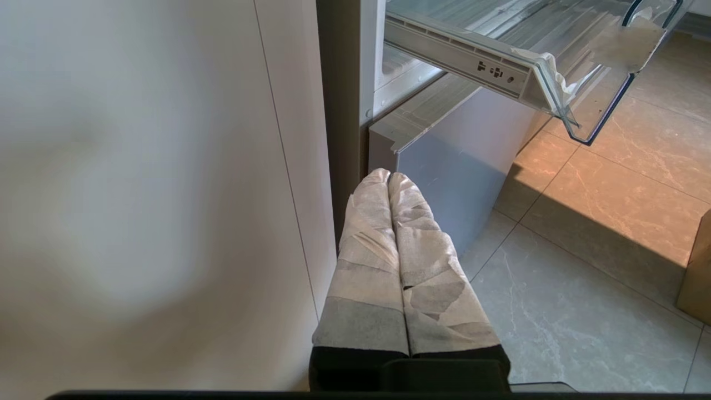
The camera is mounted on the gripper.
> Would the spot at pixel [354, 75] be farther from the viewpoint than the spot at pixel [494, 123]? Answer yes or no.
No.
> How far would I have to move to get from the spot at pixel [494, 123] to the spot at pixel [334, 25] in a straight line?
41.7 centimeters.
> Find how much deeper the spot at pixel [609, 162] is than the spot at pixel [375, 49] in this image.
112.3 centimeters.
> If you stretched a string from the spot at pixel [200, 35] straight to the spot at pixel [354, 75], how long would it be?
16.3 centimeters.
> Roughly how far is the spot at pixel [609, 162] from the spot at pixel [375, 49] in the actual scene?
153.5 centimeters.
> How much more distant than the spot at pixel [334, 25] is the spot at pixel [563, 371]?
63.7 centimeters.
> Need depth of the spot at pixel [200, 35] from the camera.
27.2 centimeters.
